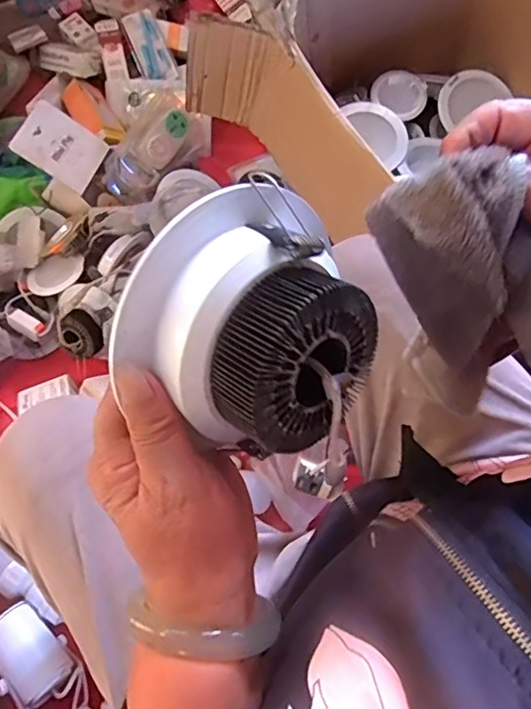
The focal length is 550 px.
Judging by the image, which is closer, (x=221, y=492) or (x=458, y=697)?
(x=458, y=697)

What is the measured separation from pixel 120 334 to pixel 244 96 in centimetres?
68.4

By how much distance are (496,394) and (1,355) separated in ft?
2.353

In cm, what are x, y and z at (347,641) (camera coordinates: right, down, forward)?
(3.5, 12.2, 23.8)

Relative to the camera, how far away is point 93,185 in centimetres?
90.8

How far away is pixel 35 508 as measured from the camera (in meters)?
0.374

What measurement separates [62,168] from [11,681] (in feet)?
2.378

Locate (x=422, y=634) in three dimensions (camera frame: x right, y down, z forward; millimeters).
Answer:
(60, 107, 214)

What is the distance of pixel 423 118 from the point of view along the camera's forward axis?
94.1 cm

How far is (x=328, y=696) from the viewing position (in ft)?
0.728

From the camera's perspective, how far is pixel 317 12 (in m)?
0.841

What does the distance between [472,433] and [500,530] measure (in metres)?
0.208

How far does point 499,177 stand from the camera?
0.231 meters

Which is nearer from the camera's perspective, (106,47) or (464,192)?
(464,192)

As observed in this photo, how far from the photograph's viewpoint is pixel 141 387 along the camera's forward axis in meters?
0.227

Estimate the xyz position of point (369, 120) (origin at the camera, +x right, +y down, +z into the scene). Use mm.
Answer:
(169, -382, 874)

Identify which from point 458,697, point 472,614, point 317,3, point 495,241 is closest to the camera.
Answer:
point 458,697

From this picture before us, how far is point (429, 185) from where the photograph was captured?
0.747 feet

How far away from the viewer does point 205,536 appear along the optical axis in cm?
23.7

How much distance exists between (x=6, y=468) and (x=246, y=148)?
82.2 centimetres

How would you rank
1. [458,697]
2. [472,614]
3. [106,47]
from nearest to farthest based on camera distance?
[458,697] < [472,614] < [106,47]

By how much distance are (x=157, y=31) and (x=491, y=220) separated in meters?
1.098

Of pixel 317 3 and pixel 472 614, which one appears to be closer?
pixel 472 614
